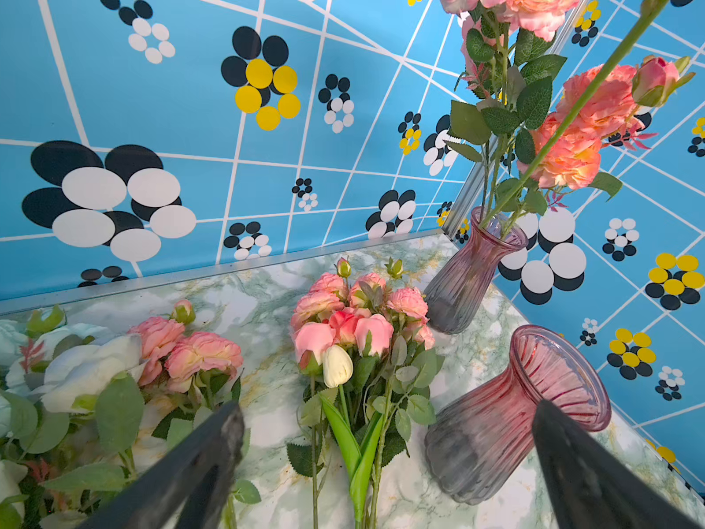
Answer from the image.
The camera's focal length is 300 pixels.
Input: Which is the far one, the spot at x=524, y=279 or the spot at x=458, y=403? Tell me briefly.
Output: The spot at x=524, y=279 is farther.
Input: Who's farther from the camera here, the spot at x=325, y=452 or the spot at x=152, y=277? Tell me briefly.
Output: Looks like the spot at x=152, y=277.
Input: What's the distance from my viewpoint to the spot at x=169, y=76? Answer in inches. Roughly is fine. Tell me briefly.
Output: Somewhere near 14 inches.
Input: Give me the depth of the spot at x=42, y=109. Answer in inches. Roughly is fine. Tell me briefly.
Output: 13 inches or so.
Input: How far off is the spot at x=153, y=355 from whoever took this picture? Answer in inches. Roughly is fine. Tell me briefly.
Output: 14 inches from the camera.
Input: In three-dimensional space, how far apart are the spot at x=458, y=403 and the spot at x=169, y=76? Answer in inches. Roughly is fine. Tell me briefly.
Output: Straight line: 20 inches.
